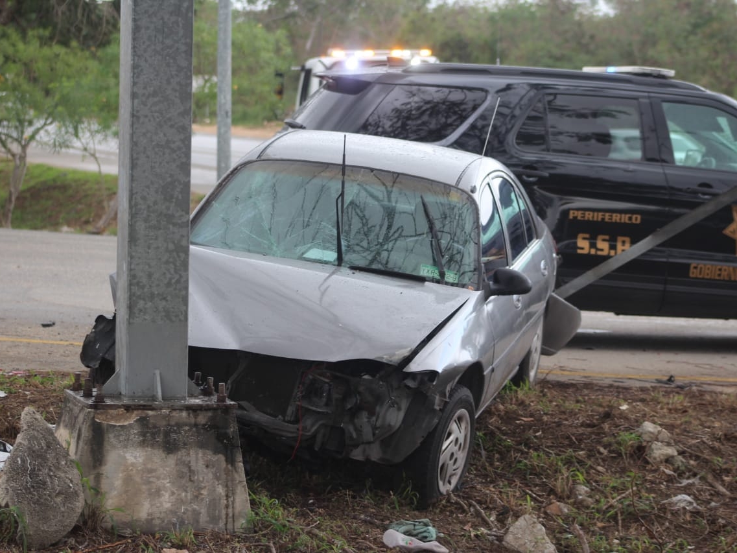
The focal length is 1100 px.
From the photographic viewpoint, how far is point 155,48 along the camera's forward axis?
13.1ft

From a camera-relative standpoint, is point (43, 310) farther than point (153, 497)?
Yes

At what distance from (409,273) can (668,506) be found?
1680 millimetres

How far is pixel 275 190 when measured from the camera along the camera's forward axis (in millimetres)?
6025

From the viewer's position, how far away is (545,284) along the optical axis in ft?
23.2

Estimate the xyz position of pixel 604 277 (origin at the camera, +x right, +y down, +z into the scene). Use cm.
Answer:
(188, 1, 876)

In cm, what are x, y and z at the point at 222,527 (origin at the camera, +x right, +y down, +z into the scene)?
(-54, 93, 406)

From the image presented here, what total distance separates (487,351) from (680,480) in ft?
4.28

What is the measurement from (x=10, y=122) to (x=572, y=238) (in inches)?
727

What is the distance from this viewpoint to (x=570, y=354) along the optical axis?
9.15 meters

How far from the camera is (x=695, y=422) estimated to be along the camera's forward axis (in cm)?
673

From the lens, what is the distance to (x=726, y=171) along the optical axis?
8.90 m

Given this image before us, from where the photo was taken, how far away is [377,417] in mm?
4575

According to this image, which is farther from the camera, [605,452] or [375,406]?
[605,452]

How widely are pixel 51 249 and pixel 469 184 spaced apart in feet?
27.2

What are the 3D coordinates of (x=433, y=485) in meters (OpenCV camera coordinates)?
(0.28, 0.92, 4.82)

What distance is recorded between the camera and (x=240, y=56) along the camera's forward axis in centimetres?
3701

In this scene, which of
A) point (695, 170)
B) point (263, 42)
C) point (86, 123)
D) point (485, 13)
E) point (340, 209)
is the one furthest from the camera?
point (485, 13)

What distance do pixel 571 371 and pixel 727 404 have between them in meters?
1.41

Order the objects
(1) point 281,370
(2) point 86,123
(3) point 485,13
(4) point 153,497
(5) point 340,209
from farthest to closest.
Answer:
(3) point 485,13, (2) point 86,123, (5) point 340,209, (1) point 281,370, (4) point 153,497

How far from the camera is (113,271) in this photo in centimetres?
1145

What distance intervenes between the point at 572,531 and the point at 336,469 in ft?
3.68

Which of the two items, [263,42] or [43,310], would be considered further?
[263,42]
